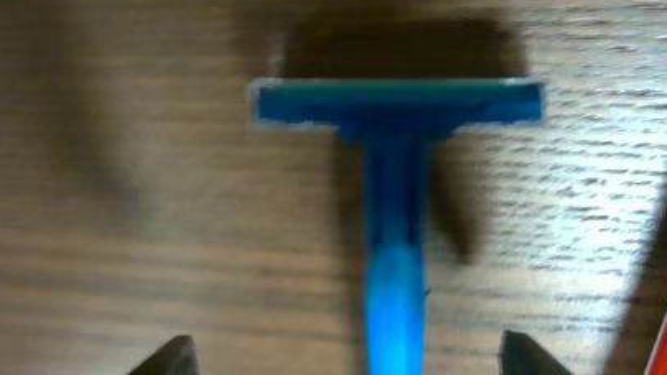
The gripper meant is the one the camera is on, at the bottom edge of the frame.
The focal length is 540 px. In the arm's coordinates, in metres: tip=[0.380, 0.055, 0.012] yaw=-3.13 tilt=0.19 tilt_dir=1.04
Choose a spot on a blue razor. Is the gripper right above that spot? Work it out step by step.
Blue razor: pixel (391, 115)
Spot straight below the gripper: (347, 271)
Gap right in the image ≈ 0.008 m
Gap up in the image ≈ 0.045 m
Image right, in the arm's axes = (cos(yaw), sin(yaw)) = (cos(-3.13), sin(-3.13)) = (-1.000, -0.012)
Image up, in the arm's axes = (-sin(yaw), cos(yaw)) = (0.012, -1.000)
Move = gap right * image right + gap up * image up = 0.008 * (-1.000, -0.012) + 0.045 * (0.012, -1.000) = (-0.007, -0.045) m
Target = tip + move = (0.380, 0.055) + (-0.007, -0.045) = (0.373, 0.010) m
Distance to move = sqrt((-0.007)^2 + (-0.045)^2) = 0.046 m
Lined up (within 0.02 m)? 0.046 >= 0.02, so no
